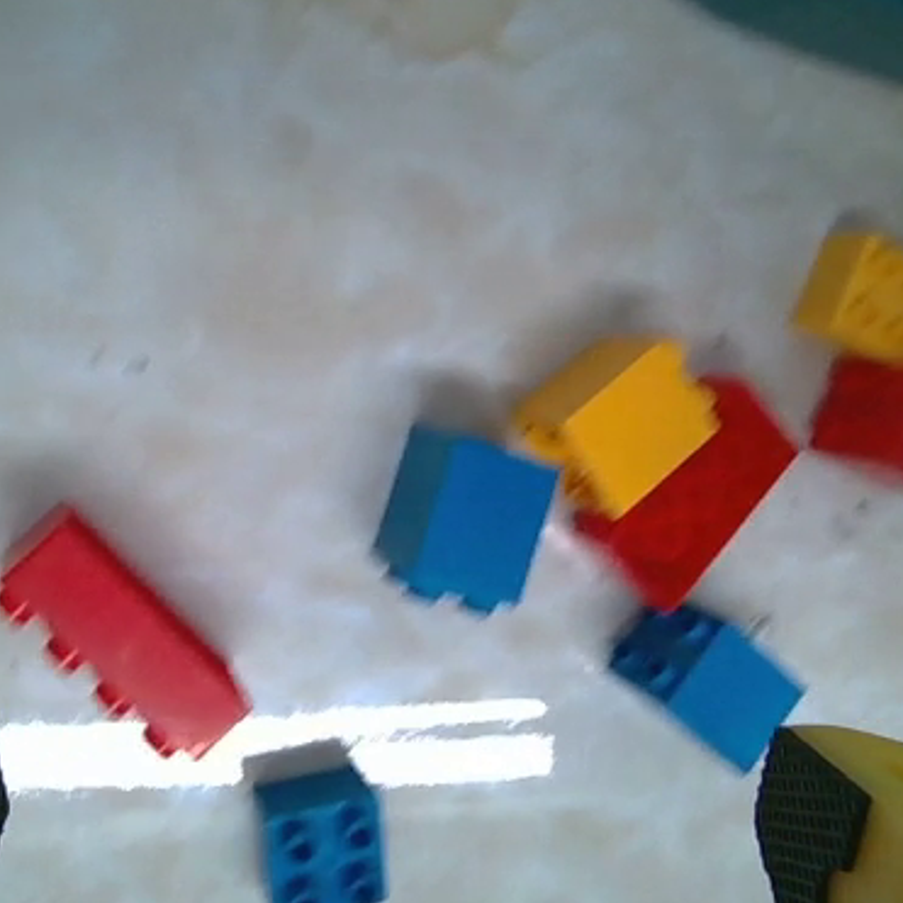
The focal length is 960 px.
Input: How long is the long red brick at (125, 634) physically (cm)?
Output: 6.5 centimetres
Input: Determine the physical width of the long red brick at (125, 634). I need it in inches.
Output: 0.9 inches
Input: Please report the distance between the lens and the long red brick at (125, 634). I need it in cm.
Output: 21.7 centimetres
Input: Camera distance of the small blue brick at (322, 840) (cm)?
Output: 25.0 centimetres
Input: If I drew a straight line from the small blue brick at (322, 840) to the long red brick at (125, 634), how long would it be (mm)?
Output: 82 millimetres
